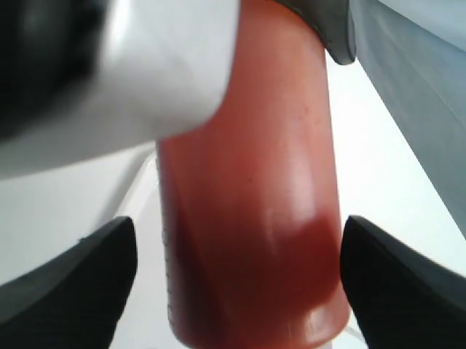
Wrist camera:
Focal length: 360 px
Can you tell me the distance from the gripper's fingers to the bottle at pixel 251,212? Approximately 2.4 centimetres
